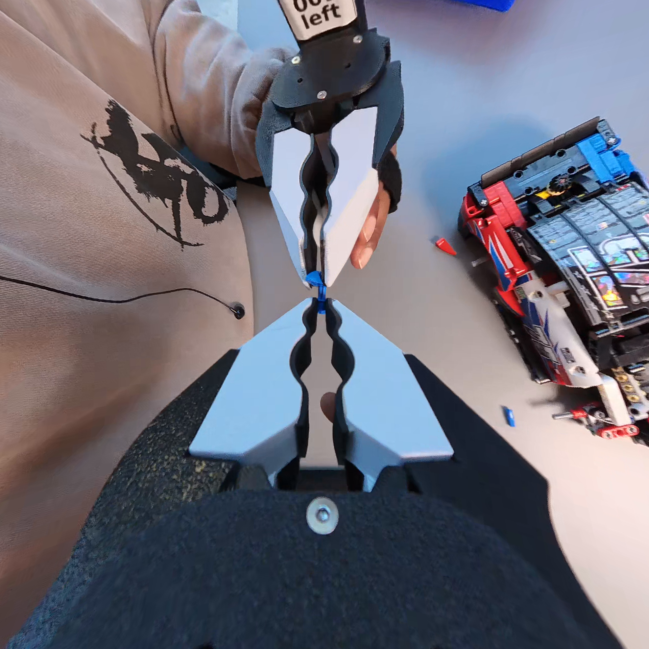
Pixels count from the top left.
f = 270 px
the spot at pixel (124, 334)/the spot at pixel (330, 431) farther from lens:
spot at pixel (330, 431)
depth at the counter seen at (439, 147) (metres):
0.289
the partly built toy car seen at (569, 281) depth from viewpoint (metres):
0.191
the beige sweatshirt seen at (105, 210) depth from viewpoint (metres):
0.195
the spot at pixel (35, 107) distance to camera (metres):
0.171
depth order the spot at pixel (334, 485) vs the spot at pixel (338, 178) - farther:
spot at pixel (334, 485)
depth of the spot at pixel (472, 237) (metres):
0.275
